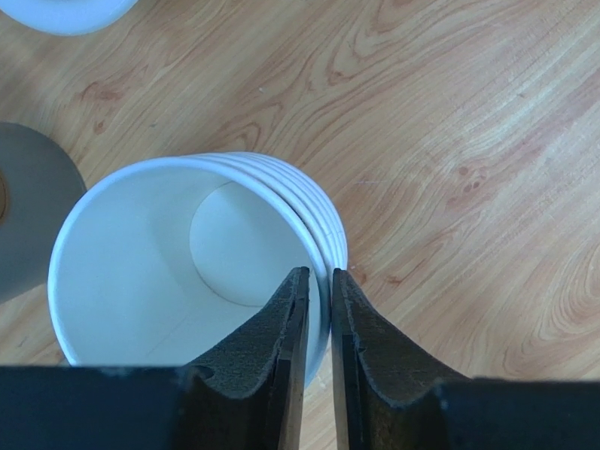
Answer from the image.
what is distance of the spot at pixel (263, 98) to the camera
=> approx. 11.4in
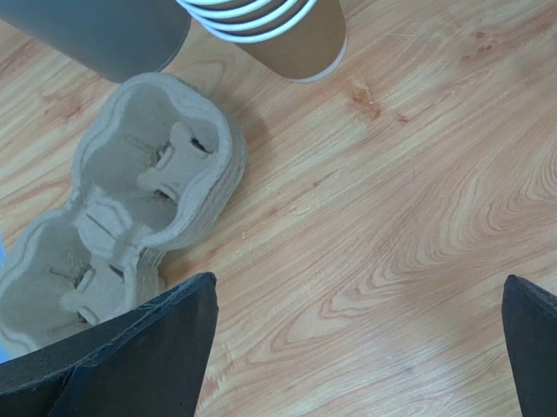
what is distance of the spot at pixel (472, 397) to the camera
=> approx. 11.9in
